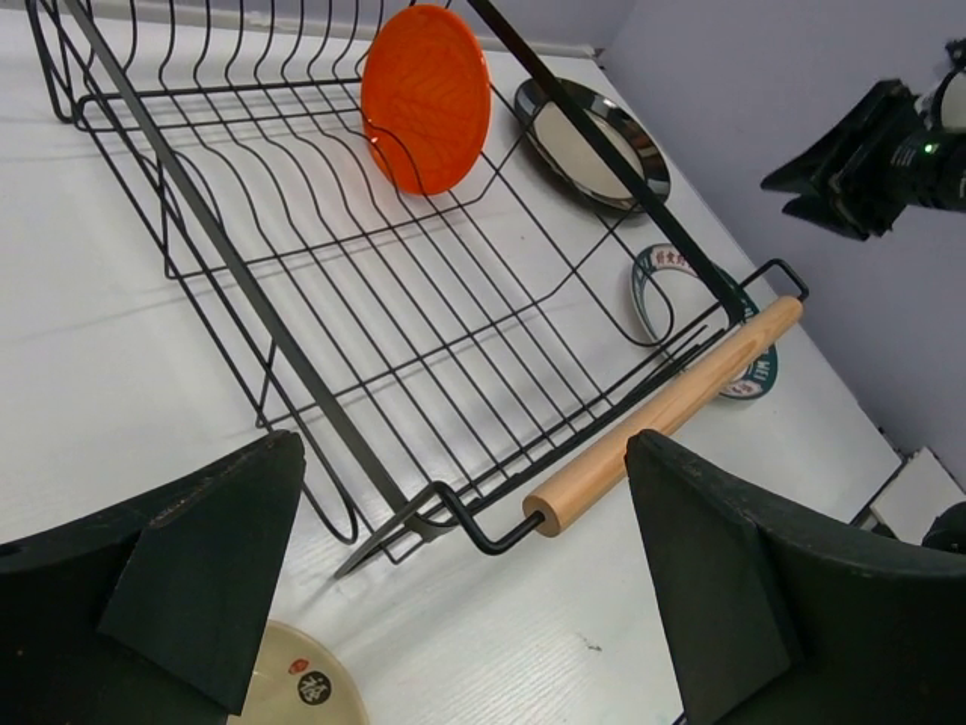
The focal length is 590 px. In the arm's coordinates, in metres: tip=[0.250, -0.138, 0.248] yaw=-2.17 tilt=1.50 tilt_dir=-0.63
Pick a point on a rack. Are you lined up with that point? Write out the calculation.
Rack: pixel (444, 340)
Spot straight below the gripper: (293, 621)
Offset right in the image ≈ 0.082 m
Offset up in the image ≈ 0.223 m
Image right, in the arm's axes = (cos(yaw), sin(yaw)) = (cos(-2.17), sin(-2.17)) = (-0.564, -0.826)
Image up, in the arm's axes = (-sin(yaw), cos(yaw)) = (0.826, -0.564)
Move = offset right * image right + offset up * image up = 0.082 * (-0.564, -0.826) + 0.223 * (0.826, -0.564) = (0.138, -0.194) m
Target = tip + move = (0.250, -0.138) + (0.138, -0.194) = (0.388, -0.332) m
Length of the move = sqrt(0.138^2 + (-0.194)^2) = 0.238 m
Lined up (within 0.02 m)? 0.238 >= 0.02, so no
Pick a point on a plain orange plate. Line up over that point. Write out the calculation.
Plain orange plate: pixel (427, 76)
Spot straight below the gripper: (293, 621)
Offset right in the image ≈ 0.018 m
Offset up in the image ≈ 0.418 m
Image right, in the arm's axes = (cos(yaw), sin(yaw)) = (cos(-2.17), sin(-2.17)) = (-0.564, -0.826)
Image up, in the arm's axes = (-sin(yaw), cos(yaw)) = (0.826, -0.564)
Move = offset right * image right + offset up * image up = 0.018 * (-0.564, -0.826) + 0.418 * (0.826, -0.564) = (0.335, -0.251) m
Target = tip + move = (0.250, -0.138) + (0.335, -0.251) = (0.585, -0.389) m
Length of the move = sqrt(0.335^2 + (-0.251)^2) = 0.419 m
Already lined up (within 0.02 m)? 0.419 >= 0.02, so no
